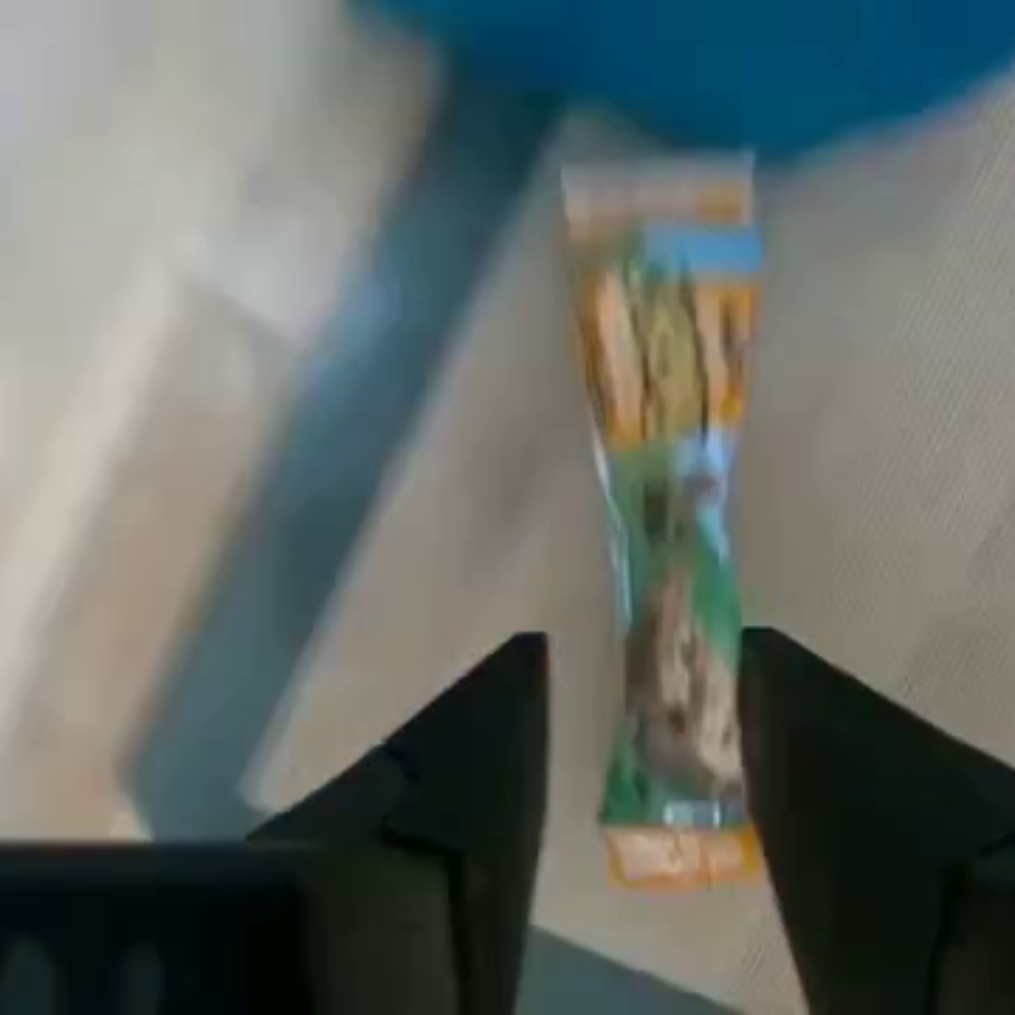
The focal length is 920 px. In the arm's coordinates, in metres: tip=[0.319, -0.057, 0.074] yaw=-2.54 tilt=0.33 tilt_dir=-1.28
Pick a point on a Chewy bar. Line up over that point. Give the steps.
Chewy bar: at (663, 243)
Spot straight below the gripper: (576, 591)
Gap right in the picture ≈ 0.012 m
Gap up in the picture ≈ 0.065 m
Picture right, in the arm's axes = (cos(yaw), sin(yaw)) = (cos(-2.54), sin(-2.54)) = (-0.824, -0.566)
Picture up, in the arm's axes = (-sin(yaw), cos(yaw)) = (0.566, -0.824)
Move = gap right × picture right + gap up × picture up = 0.012 × (-0.824, -0.566) + 0.065 × (0.566, -0.824) = (0.027, -0.060) m
New position = tip + move = (0.319, -0.057) + (0.027, -0.060) = (0.346, -0.117) m
Distance to move = √(0.027² + (-0.060)²) = 0.066 m
Lined up already (within 0.02 m)? 0.066 ≥ 0.02, so no
